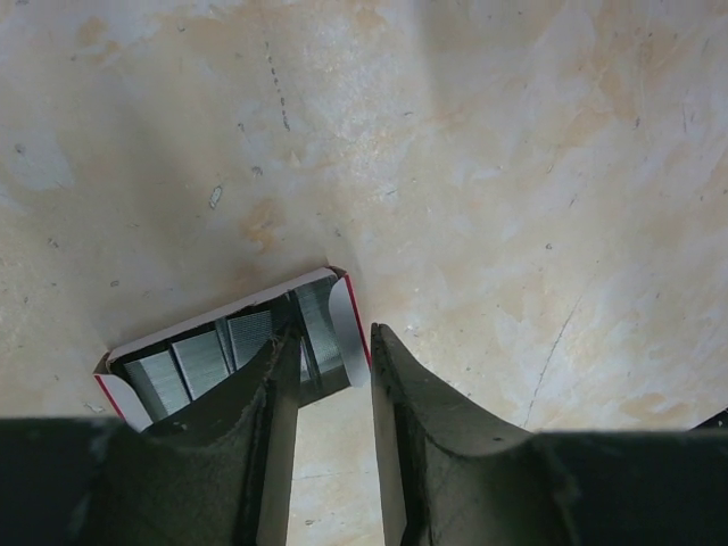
Camera distance of the spot at (189,254), in mm? Roughly is fine.
131
How far is the spot at (151,416) from where the picture was taken, in mm? Roughly is fine.
138
Depth check: is the spot at (465,215) in front of the spot at (77,196) from the camera's point of view?
No.
Depth to the spot at (163,115), please. Give it in mm. Roughly is fine.
115
Report the depth value at the spot at (109,361). Give it in mm. Roughly is fine.
129
Along the viewing direction, how far away is the spot at (521,327), in mm? Roughly is fine.
192
